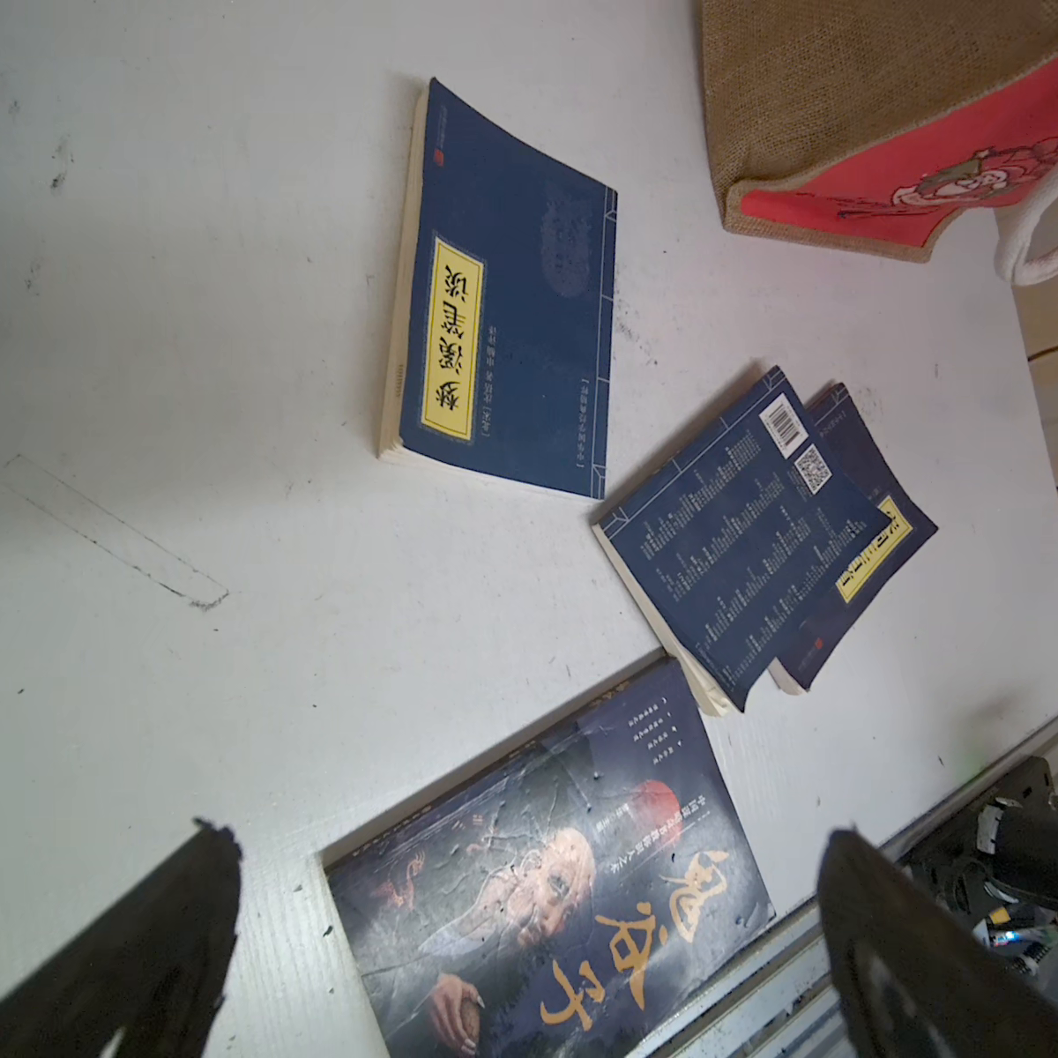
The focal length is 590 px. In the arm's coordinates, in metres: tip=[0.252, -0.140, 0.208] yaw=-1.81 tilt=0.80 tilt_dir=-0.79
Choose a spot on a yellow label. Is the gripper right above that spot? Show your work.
Yellow label: pixel (458, 273)
Where the gripper would land: (325, 726)
Gap right in the image ~ 0.050 m
Gap up in the image ~ 0.210 m
Image right, in the arm's axes = (cos(yaw), sin(yaw)) = (cos(-1.81), sin(-1.81)) = (-0.237, -0.972)
Image up, in the arm's axes = (-sin(yaw), cos(yaw)) = (0.972, -0.237)
Move = gap right * image right + gap up * image up = 0.050 * (-0.237, -0.972) + 0.210 * (0.972, -0.237) = (0.192, -0.098) m
Target = tip + move = (0.252, -0.140) + (0.192, -0.098) = (0.444, -0.238) m
Length of the move = sqrt(0.192**2 + (-0.098)**2) = 0.216 m
Lined up (within 0.02 m)? 0.216 >= 0.02, so no
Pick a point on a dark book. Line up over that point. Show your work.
Dark book: pixel (541, 912)
Where the gripper would land: (325, 726)
Gap right in the image ~ 0.105 m
Gap up in the image ~ -0.087 m
Image right, in the arm's axes = (cos(yaw), sin(yaw)) = (cos(-1.81), sin(-1.81)) = (-0.237, -0.972)
Image up, in the arm's axes = (-sin(yaw), cos(yaw)) = (0.972, -0.237)
Move = gap right * image right + gap up * image up = 0.105 * (-0.237, -0.972) + (-0.087) * (0.972, -0.237) = (-0.109, -0.081) m
Target = tip + move = (0.252, -0.140) + (-0.109, -0.081) = (0.143, -0.221) m
Length of the move = sqrt((-0.109)**2 + (-0.081)**2) = 0.136 m
Lined up already (within 0.02 m)? 0.136 >= 0.02, so no
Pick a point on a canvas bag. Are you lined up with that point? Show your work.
Canvas bag: pixel (888, 115)
Where the gripper would land: (325, 726)
Gap right in the image ~ 0.284 m
Gap up in the image ~ 0.324 m
Image right, in the arm's axes = (cos(yaw), sin(yaw)) = (cos(-1.81), sin(-1.81)) = (-0.237, -0.972)
Image up, in the arm's axes = (-sin(yaw), cos(yaw)) = (0.972, -0.237)
Move = gap right * image right + gap up * image up = 0.284 * (-0.237, -0.972) + 0.324 * (0.972, -0.237) = (0.248, -0.353) m
Target = tip + move = (0.252, -0.140) + (0.248, -0.353) = (0.500, -0.493) m
Length of the move = sqrt(0.248**2 + (-0.353)**2) = 0.431 m
Lined up (within 0.02 m)? 0.431 >= 0.02, so no
